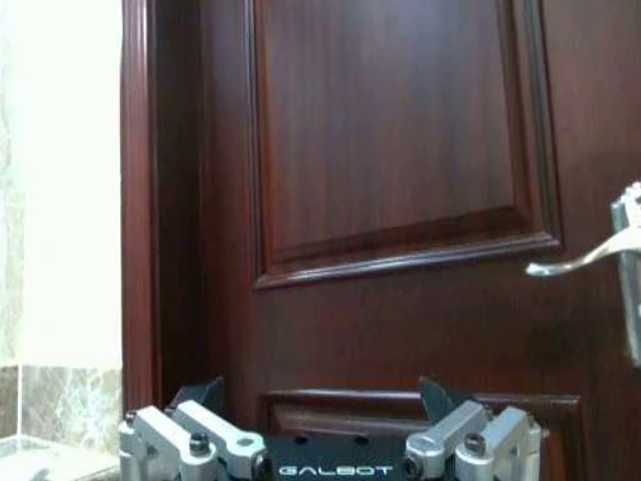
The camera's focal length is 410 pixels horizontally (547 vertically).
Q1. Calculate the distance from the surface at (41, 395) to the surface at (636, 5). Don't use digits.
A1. One thousand forty-eight millimetres

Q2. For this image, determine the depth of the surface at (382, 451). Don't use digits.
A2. One hundred thirty millimetres

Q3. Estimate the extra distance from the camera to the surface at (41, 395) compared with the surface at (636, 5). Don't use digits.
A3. Three hundred thirty-five millimetres

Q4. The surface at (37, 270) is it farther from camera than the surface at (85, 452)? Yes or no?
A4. Yes

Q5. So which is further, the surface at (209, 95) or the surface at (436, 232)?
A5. The surface at (209, 95)

